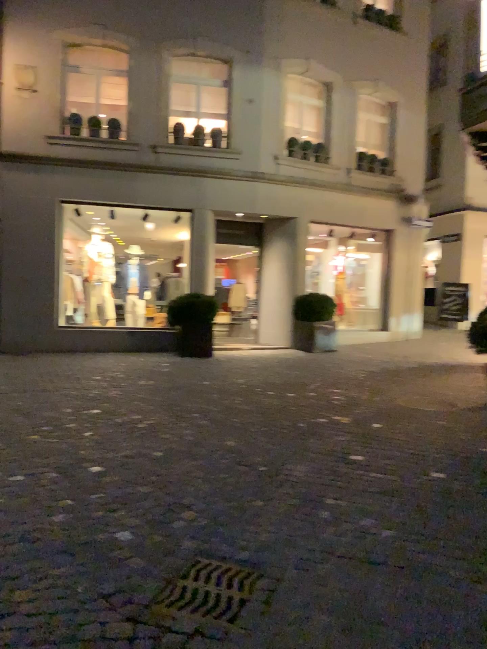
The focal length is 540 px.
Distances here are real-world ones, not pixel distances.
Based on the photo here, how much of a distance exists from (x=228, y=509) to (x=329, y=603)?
1059 mm

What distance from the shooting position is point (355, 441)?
460cm

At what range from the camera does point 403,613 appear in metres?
2.23

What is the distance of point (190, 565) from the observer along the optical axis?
2.62 m

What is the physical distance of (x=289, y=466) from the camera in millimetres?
4004

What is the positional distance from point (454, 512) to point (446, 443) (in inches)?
54.9

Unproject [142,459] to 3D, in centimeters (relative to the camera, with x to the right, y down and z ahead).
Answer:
(-76, 106, 404)

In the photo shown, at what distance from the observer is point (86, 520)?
9.91ft

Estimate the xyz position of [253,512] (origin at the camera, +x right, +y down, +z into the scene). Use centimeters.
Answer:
(7, 117, 323)

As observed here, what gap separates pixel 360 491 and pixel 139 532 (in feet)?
4.84

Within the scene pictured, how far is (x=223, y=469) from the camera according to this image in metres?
3.92

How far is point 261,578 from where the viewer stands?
8.26ft

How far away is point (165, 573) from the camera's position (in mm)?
2541

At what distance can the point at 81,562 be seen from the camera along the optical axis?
101 inches

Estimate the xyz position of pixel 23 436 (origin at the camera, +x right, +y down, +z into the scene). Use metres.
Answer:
(-1.77, 0.95, 4.32)
